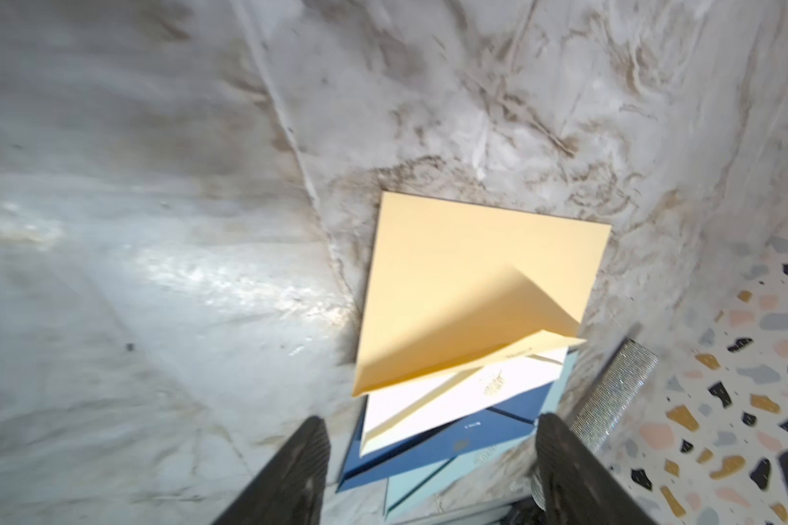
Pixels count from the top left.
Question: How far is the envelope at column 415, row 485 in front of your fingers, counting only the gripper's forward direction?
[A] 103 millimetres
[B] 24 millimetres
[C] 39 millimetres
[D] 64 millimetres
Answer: A

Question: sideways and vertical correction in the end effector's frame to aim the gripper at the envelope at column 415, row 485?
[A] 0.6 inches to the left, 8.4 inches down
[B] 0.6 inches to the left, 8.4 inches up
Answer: A

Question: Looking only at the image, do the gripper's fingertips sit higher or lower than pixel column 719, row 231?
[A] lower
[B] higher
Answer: A

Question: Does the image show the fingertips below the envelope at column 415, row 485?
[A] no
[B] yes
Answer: A

